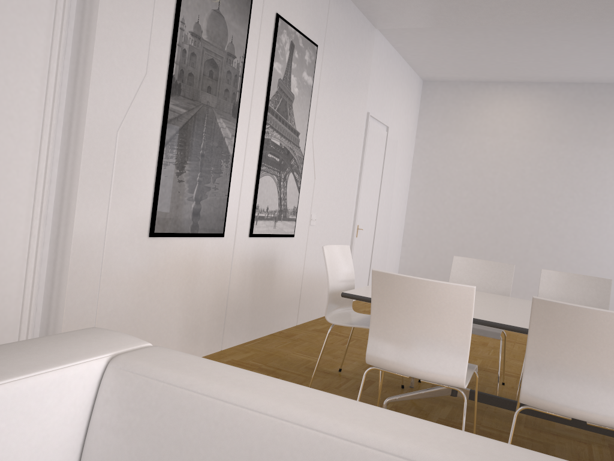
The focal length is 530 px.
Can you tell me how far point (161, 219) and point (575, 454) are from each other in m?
2.73

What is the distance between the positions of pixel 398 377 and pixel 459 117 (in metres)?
5.75

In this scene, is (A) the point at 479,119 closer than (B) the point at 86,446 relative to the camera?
No

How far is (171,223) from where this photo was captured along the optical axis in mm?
3345

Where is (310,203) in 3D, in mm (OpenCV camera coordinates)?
(38, -158, 5188)

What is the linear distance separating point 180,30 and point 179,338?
6.50 feet

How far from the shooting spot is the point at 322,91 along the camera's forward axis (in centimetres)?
511

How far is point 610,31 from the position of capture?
5.86 meters

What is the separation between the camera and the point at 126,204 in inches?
118

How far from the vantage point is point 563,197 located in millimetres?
7954

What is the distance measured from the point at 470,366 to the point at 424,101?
6.87 m

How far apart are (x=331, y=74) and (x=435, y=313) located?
3424 mm

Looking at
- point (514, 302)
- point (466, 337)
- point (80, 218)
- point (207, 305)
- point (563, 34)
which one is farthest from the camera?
point (563, 34)

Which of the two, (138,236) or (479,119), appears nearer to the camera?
(138,236)

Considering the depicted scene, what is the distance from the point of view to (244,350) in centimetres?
415

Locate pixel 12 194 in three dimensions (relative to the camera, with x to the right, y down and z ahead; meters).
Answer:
(-1.42, -0.12, 2.56)

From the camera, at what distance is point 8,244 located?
257 cm

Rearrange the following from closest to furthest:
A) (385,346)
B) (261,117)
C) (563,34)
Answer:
1. (385,346)
2. (261,117)
3. (563,34)

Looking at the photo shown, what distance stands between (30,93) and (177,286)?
148cm

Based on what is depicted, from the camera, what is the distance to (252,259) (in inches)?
170

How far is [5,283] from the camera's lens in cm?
258

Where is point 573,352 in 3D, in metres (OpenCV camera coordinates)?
(1.08, 0.54, 2.16)
